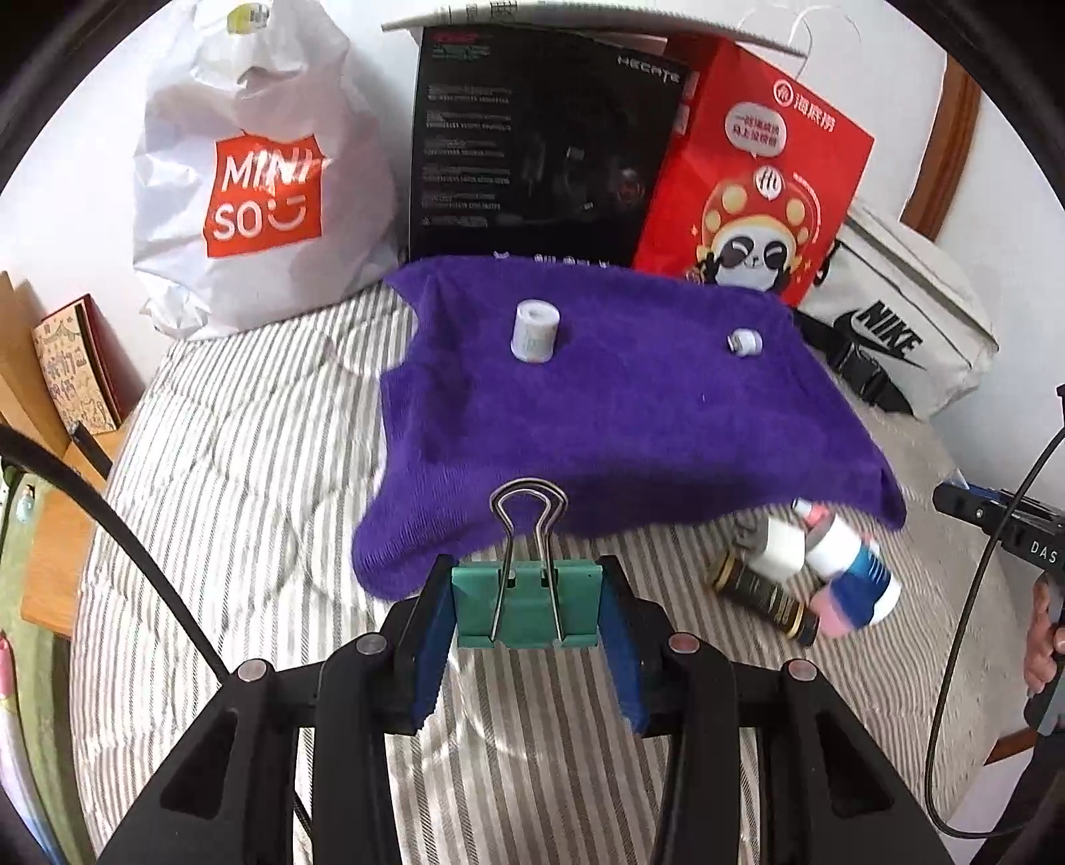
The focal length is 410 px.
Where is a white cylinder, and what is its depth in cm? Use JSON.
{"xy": [538, 319], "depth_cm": 25.4}
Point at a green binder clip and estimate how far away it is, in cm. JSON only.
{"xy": [523, 605], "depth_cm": 10.7}
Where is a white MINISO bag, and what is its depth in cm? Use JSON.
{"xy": [264, 193], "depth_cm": 17.2}
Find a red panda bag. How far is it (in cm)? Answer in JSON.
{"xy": [763, 166], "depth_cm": 25.4}
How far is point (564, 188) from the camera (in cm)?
28.3
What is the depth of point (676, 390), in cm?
27.7
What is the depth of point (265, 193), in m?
0.17
